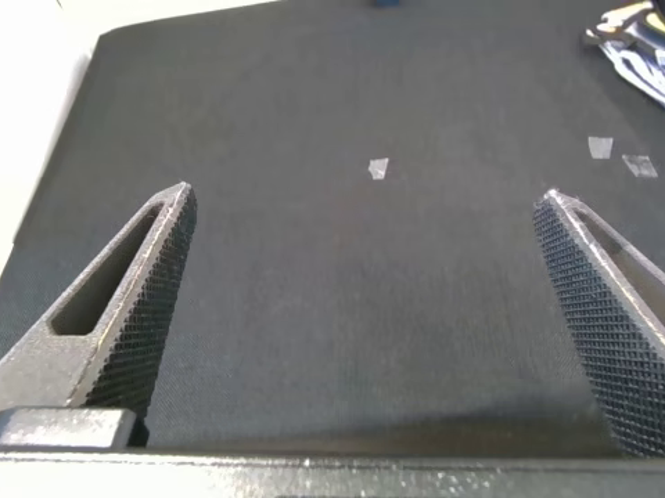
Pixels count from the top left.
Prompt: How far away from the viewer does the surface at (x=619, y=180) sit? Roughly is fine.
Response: 39 cm

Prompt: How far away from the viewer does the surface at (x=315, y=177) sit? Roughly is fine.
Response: 43 cm

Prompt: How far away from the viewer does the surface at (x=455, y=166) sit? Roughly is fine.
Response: 42 cm

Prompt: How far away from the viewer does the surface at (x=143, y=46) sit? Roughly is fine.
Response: 64 cm

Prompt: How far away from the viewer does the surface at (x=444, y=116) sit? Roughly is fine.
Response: 47 cm

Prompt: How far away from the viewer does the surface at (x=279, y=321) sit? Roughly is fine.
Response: 34 cm

